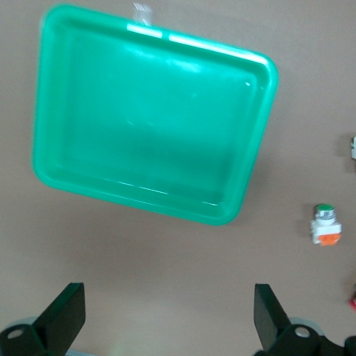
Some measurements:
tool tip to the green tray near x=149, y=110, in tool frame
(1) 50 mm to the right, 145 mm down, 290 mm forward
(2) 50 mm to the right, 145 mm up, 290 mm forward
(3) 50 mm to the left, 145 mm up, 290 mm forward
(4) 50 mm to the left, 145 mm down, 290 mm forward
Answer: 3
